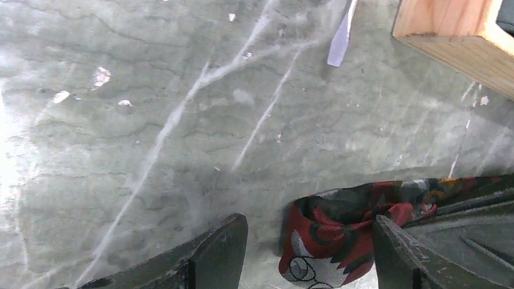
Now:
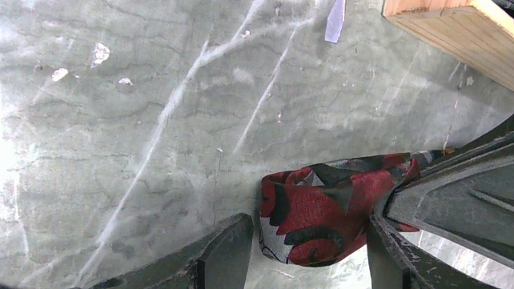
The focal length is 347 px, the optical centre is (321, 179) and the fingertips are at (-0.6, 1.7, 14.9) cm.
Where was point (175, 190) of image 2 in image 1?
[171, 206]
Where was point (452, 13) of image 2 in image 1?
[461, 40]
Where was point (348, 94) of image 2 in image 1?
[352, 115]
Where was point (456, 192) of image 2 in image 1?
[450, 237]
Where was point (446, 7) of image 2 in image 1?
[454, 35]
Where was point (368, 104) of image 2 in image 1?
[373, 124]
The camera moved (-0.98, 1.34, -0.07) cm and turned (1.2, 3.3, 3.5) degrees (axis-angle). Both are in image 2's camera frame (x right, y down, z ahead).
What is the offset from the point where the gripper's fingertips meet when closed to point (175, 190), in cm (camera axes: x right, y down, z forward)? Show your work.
Match in image 1: (171, 206)
Lens distortion: small
Without the rotation = (171, 206) rotated by (-1.2, -3.3, -3.5) degrees = (149, 224)
Shift in y = 224 - 190 = 34 px
Pixels from centre = 224 - 179 = 45 px
Depth = (focal length * move down - pixels from centre * move ahead) / shift = (347 * 1.34 - 45 * (-0.07)) / 34 = (464.98 - (-3.15)) / 34 = 468.13 / 34 = 13.8 cm
Right of the camera = (x - centre x) * depth / focal length = (175 - 321) * 13.8 / 347 = -5.8 cm
Down from the camera = (y - centre y) * depth / focal length = (190 - 179) * 13.8 / 347 = 0.4 cm
From the fingertips = (right, down, depth) - fingertips = (-5.8, 0.4, 13.8) - (-0.6, 1.7, 14.9) = (-5.2, -1.3, -1.1) cm
Is that point where the fingertips would close? no
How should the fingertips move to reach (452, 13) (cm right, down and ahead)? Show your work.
Match in image 1: (461, 40)
Lens distortion: small
Without the rotation = (461, 40) rotated by (-1.2, -3.3, -3.5) degrees = (429, 44)
Shift in y = 44 - 13 = 31 px
Pixels from centre = 44 - 179 = -135 px
Depth = (focal length * move down - pixels from centre * move ahead) / shift = (347 * 1.34 - (-135) * (-0.07)) / 31 = (464.98 - 9.45) / 31 = 455.53 / 31 = 14.7 cm
Right of the camera = (x - centre x) * depth / focal length = (452 - 321) * 14.7 / 347 = 5.5 cm
Down from the camera = (y - centre y) * depth / focal length = (13 - 179) * 14.7 / 347 = -7.0 cm
From the fingertips = (right, down, depth) - fingertips = (5.5, -7.0, 14.7) - (-0.6, 1.7, 14.9) = (6.1, -8.7, -0.2) cm
Is that point where the fingertips would close? no
